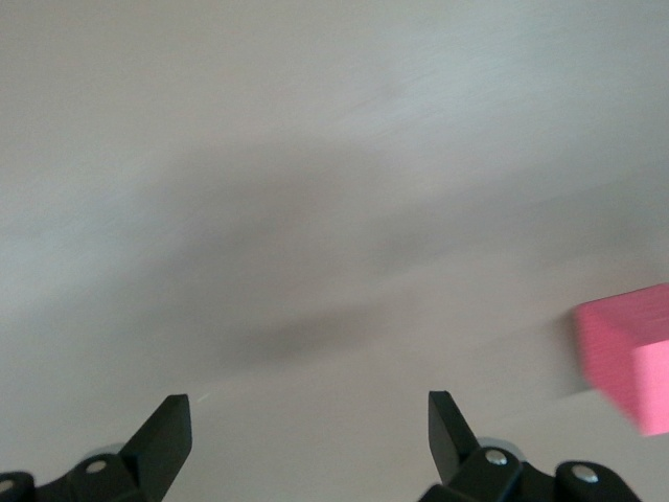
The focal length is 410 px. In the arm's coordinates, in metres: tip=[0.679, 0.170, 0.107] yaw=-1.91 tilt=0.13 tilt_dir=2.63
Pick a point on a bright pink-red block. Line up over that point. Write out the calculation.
Bright pink-red block: pixel (623, 328)
Going straight down, the gripper lands at: (322, 302)
Gap right in the image ~ 0.180 m
Gap up in the image ~ -0.005 m
Image right, in the arm's axes = (cos(yaw), sin(yaw)) = (cos(-1.91), sin(-1.91)) = (-0.333, -0.943)
Image up, in the arm's axes = (-sin(yaw), cos(yaw)) = (0.943, -0.333)
Move = gap right * image right + gap up * image up = 0.180 * (-0.333, -0.943) + (-0.005) * (0.943, -0.333) = (-0.065, -0.168) m
New position = tip + move = (0.679, 0.170) + (-0.065, -0.168) = (0.614, 0.002) m
Distance to move = sqrt((-0.065)**2 + (-0.168)**2) = 0.180 m
Lined up before moving (within 0.02 m)? 0.180 >= 0.02, so no
